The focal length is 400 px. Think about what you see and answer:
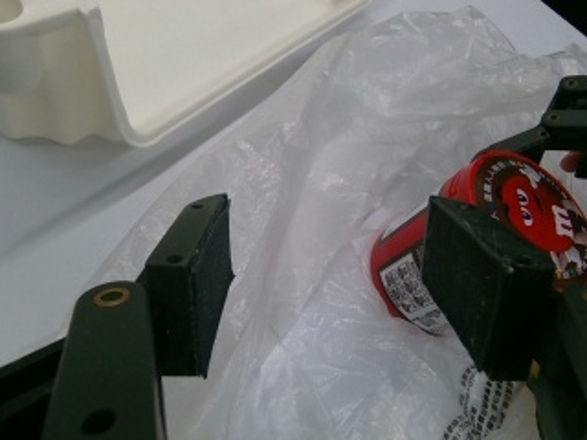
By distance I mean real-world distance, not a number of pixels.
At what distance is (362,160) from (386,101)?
40 millimetres

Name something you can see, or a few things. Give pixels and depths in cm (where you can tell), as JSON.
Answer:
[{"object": "clear plastic bag", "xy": [340, 138]}, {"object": "white bin", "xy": [109, 81], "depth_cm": 13.7}]

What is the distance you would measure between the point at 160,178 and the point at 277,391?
0.361ft

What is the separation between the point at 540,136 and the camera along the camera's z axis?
7.56 inches

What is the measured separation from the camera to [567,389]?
0.066 meters

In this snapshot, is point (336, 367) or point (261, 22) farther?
point (261, 22)

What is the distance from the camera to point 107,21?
222mm

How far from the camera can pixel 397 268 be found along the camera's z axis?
18.9 centimetres

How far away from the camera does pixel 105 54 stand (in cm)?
13.0

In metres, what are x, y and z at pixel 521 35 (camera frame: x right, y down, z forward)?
(0.229, -0.185, 0.399)

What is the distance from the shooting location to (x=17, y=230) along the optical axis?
15.8 cm

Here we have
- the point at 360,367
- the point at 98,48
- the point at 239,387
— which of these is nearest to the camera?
the point at 98,48

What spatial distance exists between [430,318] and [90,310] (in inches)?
6.27

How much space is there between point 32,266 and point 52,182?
0.039m

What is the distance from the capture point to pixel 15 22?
4.19 inches

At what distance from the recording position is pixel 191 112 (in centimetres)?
18.6

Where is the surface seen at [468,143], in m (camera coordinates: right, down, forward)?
(0.117, -0.051, 0.266)

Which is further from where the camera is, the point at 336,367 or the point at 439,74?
the point at 439,74
